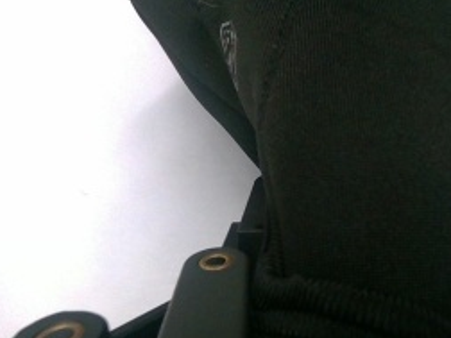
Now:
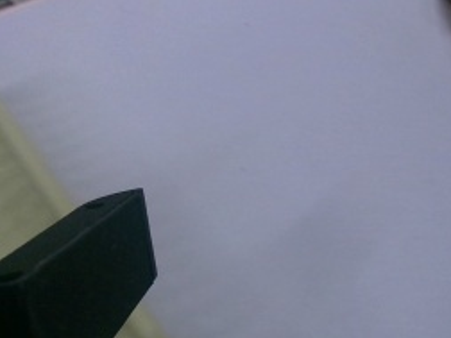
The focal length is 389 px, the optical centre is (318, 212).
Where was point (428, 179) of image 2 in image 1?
hidden
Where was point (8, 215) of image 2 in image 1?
out of view
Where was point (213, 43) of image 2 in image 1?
out of view
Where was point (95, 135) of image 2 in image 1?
out of view
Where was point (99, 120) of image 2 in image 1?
out of view
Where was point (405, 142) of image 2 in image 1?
hidden
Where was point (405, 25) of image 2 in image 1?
out of view
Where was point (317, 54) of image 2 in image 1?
out of view
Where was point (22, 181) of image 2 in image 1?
out of view
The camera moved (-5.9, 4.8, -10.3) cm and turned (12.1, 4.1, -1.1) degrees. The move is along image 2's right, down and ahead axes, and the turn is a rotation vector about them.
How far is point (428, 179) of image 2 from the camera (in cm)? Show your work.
Same point in image 1: hidden, so can't triangulate
Depth by eye: about 25.4 cm
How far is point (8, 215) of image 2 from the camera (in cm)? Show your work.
Same point in image 1: out of view, so can't triangulate
Depth by eye: about 21.2 cm
